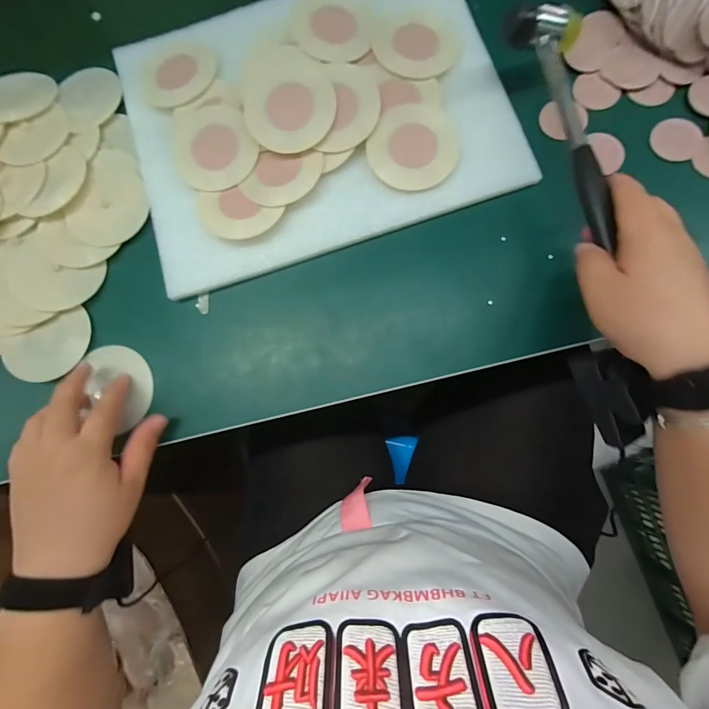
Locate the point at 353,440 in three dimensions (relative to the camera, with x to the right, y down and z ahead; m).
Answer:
(-0.002, 0.134, 0.541)

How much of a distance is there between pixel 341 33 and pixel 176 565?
2.192 feet

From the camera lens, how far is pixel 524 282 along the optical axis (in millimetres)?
328

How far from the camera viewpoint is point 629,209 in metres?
0.24

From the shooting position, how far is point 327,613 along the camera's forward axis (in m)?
0.23

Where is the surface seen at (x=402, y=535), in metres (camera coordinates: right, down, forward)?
(0.044, 0.163, 0.315)

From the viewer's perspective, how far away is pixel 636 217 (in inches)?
9.19

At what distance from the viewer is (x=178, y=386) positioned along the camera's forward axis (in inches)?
13.27

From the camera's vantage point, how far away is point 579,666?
7.57 inches

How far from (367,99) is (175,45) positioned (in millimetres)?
223

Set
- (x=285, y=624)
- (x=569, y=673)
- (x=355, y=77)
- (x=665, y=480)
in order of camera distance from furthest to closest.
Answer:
(x=355, y=77), (x=665, y=480), (x=285, y=624), (x=569, y=673)

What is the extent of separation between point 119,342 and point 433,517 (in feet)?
1.22

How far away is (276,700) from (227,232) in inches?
13.65

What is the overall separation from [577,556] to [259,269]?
1.465ft

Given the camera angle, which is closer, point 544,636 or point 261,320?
point 544,636

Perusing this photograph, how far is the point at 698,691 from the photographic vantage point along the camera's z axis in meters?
0.23

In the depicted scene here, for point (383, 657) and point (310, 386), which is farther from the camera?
point (310, 386)

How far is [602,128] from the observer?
0.34 metres

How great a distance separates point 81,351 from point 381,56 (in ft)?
1.35

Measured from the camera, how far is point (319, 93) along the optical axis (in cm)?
33.0

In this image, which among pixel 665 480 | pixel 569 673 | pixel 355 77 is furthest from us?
pixel 355 77

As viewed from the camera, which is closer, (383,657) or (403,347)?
(383,657)

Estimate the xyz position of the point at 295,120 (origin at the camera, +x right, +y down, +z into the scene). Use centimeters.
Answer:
(-5.6, -22.2, 33.2)
